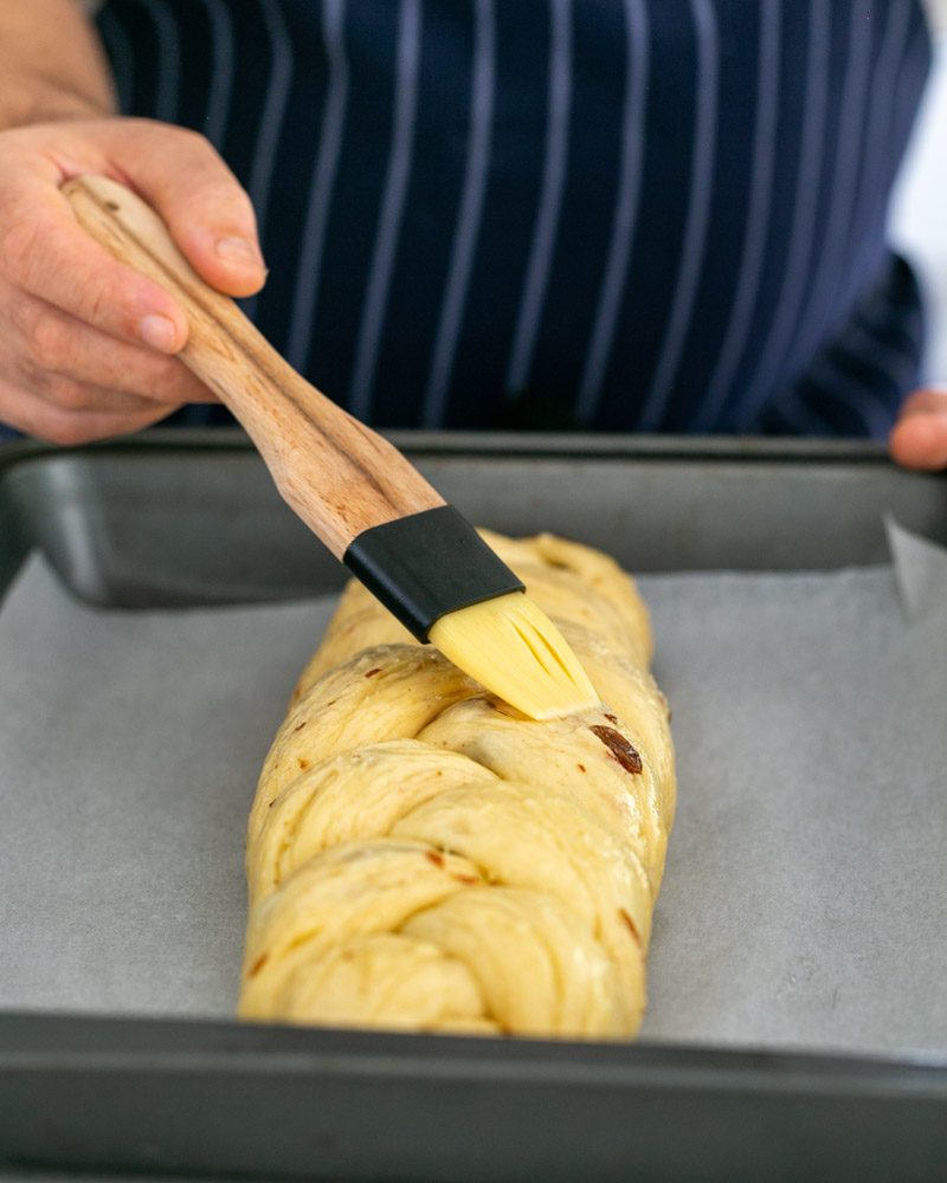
Could a parallel gripper set to 3 inches close around the black brush ferrule located at column 427, row 567? Yes
Give the depth of the pastry brush located at column 352, row 479 relative to the camera. Round it. Approx. 21 inches
